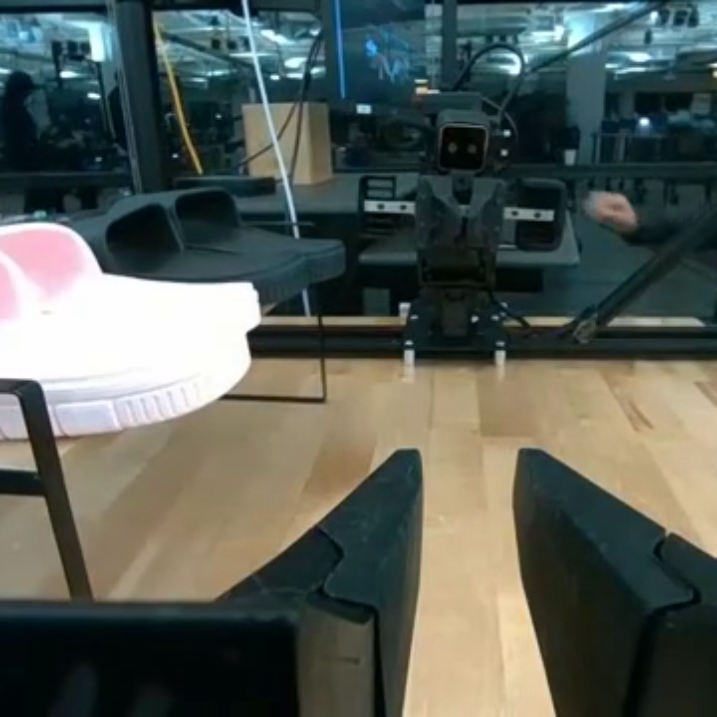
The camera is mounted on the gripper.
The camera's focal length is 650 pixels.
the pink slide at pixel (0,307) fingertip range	31cm.
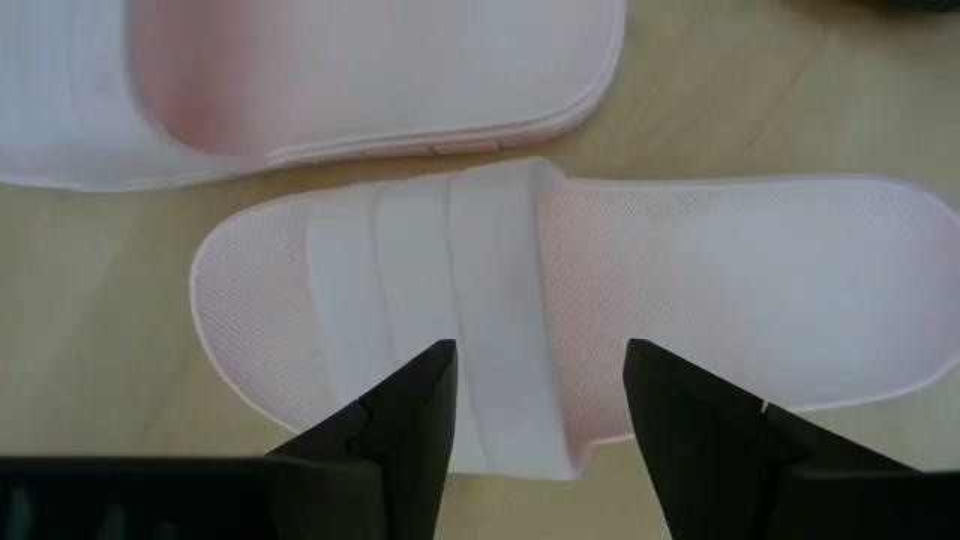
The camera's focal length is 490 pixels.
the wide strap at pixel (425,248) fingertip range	5cm.
